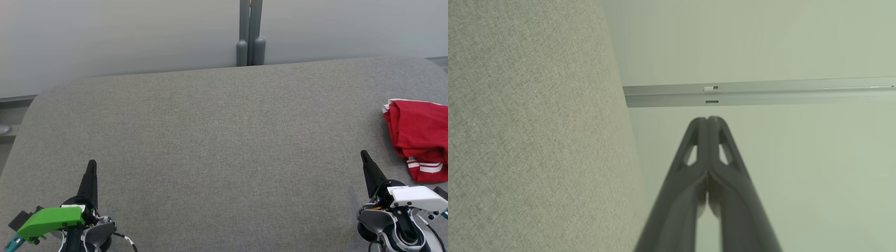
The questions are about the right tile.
what's the gap in depth from point (x=527, y=161) to point (x=835, y=16)
Measure in cm. Return JSON. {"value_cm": 36.2}
How far is point (x=736, y=122) from me, looking through this camera in cm? Return JSON. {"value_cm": 80.7}
Given point (x=708, y=2) and point (x=463, y=122), return the one closer to the camera. Return JSON. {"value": "point (x=463, y=122)"}
I want the one farther from the camera, point (x=493, y=171) or point (x=695, y=85). Return JSON. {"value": "point (x=695, y=85)"}
Measure the straight-line distance from point (x=463, y=122) to point (x=493, y=171). Measure in cm. Return JSON. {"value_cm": 3.8}
